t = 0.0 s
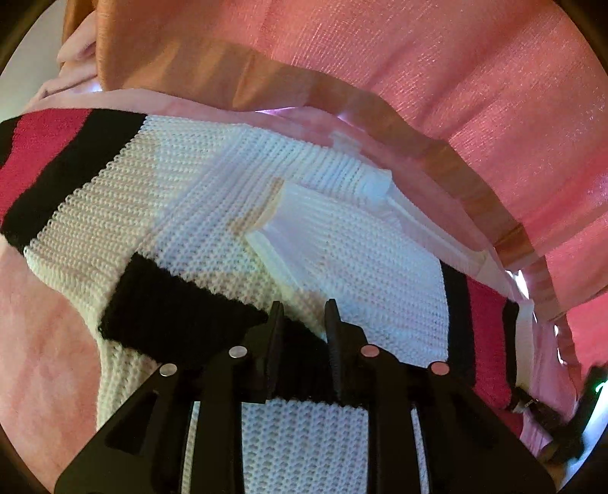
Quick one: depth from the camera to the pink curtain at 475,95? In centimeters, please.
14.5 centimeters
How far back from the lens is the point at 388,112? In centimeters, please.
19.8 centimeters
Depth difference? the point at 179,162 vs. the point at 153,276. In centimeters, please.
3.5 centimeters
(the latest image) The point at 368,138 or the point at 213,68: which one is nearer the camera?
the point at 213,68
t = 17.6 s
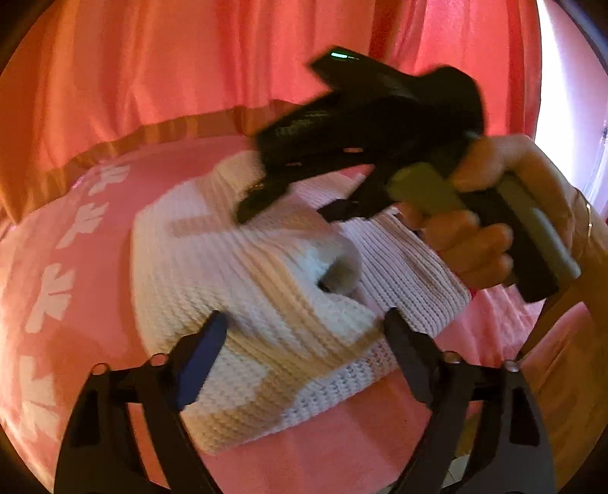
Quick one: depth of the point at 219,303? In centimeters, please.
12.2 centimeters
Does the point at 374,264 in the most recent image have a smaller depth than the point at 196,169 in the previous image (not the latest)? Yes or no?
no
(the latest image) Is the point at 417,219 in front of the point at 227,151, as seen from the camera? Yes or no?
yes
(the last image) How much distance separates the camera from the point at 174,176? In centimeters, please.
35.1 centimeters
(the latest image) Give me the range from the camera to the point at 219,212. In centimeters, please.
18.1 centimeters
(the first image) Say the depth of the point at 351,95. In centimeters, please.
19.1 centimeters
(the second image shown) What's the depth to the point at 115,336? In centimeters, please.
15.7 centimeters
